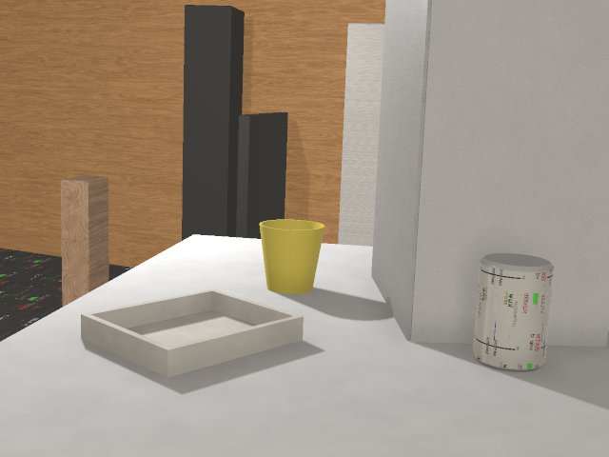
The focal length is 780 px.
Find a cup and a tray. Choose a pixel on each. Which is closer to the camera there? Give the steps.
Cup: at (290, 254), depth ≈ 105.8 cm
Tray: at (189, 326), depth ≈ 90.2 cm
Depths: 90.2 < 105.8
Closer to the camera: tray
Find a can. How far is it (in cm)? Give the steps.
Location: (513, 311)
Opposite edges: (507, 370), (517, 254)
Size in pixels = √((517 − 507)² + (370 − 254)²) = 116 px
Actual size ≈ 12.0 cm
Distance = focal length × actual size ÷ size in pixels = 780 × 12.0 ÷ 116 = 80.7 cm
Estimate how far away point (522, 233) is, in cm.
86.8
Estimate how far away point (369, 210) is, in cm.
350.9
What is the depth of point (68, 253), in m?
2.995
